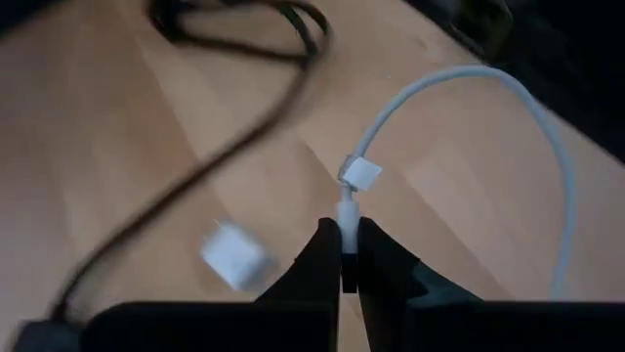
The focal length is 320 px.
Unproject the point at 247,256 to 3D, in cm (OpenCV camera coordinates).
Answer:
(-4.7, 5.4, 21.9)

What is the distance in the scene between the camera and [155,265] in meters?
0.264

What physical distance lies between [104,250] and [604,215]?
0.395m

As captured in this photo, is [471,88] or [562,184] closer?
[562,184]

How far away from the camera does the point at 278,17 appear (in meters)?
0.355

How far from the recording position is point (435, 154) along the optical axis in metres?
0.259

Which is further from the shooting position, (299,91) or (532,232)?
(299,91)

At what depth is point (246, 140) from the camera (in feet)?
0.969

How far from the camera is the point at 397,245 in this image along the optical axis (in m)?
0.083

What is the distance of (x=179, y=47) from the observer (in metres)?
0.365

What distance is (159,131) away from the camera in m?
0.319

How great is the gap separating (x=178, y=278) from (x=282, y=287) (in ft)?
0.751

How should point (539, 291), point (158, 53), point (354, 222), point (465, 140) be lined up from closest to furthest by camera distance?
point (354, 222) → point (539, 291) → point (465, 140) → point (158, 53)

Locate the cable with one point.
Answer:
(561, 147)

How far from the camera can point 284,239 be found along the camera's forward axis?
9.96 inches

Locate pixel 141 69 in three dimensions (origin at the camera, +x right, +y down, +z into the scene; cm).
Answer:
(-20.1, -12.6, 36.3)

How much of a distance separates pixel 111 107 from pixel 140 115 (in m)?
0.044

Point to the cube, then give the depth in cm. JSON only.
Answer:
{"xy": [235, 256], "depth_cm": 22.0}

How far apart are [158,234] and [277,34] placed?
23.6 cm
